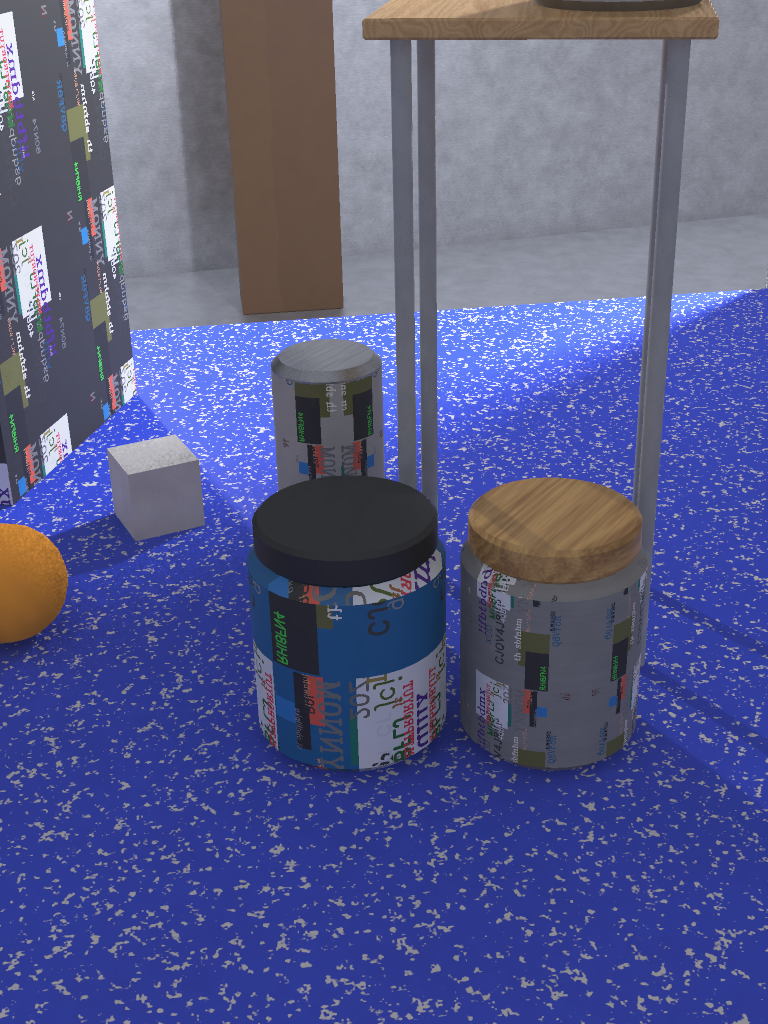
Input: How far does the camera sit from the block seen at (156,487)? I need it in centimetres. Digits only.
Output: 76.0
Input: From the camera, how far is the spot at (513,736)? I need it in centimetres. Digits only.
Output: 56.2
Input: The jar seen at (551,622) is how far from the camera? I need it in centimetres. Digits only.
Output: 53.3
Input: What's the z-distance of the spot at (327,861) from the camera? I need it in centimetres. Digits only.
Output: 52.4
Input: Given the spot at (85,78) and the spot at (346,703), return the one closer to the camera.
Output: spot at (346,703)
